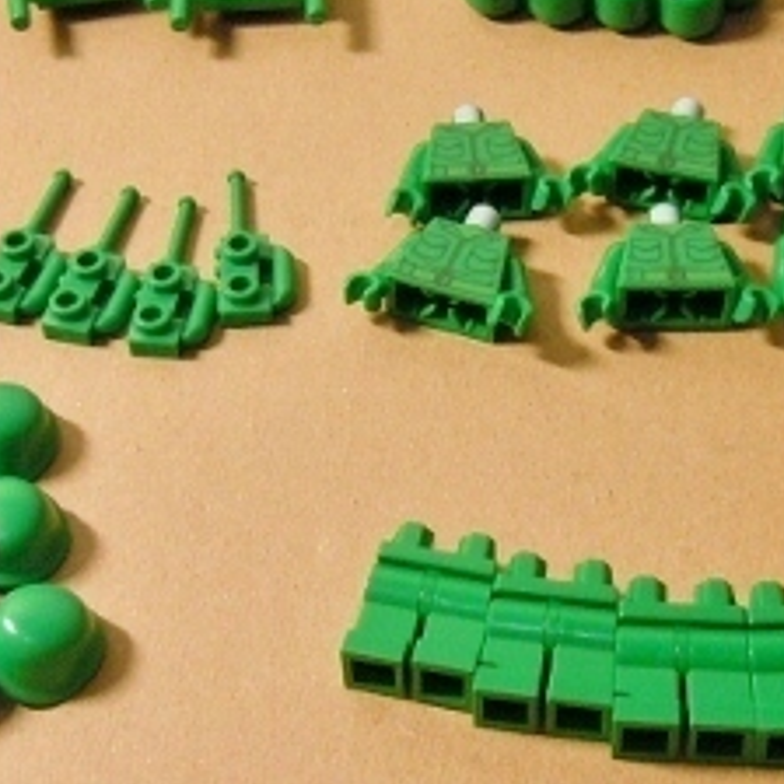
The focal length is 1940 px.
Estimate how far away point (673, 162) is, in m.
0.274
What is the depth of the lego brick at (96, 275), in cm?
27.4
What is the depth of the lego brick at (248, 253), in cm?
27.5
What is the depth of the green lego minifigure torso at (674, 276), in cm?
27.0
